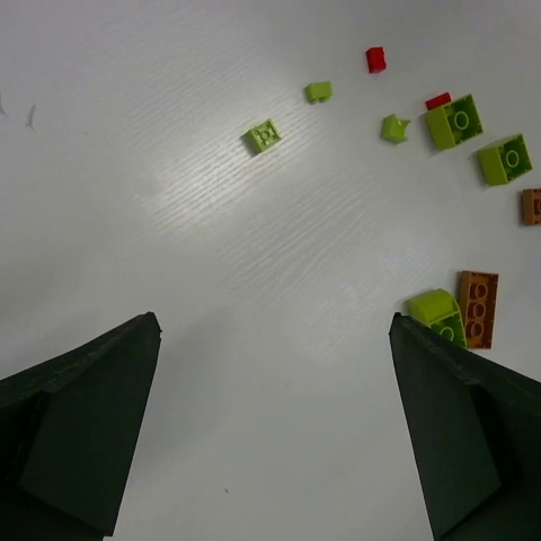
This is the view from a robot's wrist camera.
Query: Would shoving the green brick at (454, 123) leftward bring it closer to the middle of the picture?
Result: yes
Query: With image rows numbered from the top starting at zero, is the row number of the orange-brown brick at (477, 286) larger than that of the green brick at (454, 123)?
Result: yes
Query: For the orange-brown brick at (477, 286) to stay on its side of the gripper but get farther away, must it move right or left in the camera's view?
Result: right
